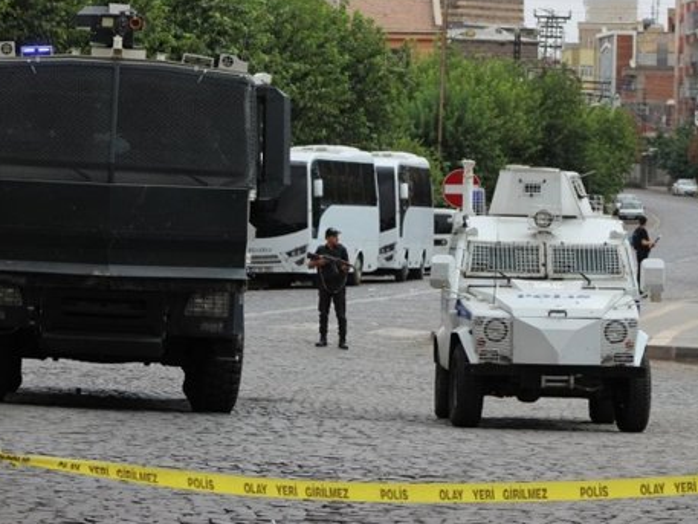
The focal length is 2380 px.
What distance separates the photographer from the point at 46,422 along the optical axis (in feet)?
57.7

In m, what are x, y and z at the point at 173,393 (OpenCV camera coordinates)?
(-1.71, 1.28, 23.23)

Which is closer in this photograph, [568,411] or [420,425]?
[420,425]

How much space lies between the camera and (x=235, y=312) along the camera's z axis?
19225mm

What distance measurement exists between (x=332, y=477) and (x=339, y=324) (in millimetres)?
19529

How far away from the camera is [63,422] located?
17.7 metres

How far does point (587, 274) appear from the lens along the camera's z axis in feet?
70.1

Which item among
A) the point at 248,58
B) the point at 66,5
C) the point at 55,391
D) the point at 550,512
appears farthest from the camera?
the point at 248,58

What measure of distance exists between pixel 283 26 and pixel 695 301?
2338 centimetres

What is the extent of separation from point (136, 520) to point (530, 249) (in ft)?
33.0

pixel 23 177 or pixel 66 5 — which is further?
pixel 66 5

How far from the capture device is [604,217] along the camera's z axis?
884 inches

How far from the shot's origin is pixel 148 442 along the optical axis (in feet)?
53.5

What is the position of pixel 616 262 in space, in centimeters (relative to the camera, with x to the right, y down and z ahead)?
(240, 0, 2139)

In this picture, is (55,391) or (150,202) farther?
(55,391)

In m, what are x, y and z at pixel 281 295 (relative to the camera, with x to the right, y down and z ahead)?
(-1.46, 0.73, 51.74)

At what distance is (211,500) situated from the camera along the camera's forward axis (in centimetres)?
1288

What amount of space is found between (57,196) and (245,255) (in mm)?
1573

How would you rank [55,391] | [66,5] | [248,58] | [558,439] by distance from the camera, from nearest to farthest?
[558,439]
[55,391]
[66,5]
[248,58]

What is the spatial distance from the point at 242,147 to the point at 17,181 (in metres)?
1.84

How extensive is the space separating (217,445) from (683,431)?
5270 millimetres

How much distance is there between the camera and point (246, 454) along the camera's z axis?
15.8 meters

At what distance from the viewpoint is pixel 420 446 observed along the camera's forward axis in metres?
17.2
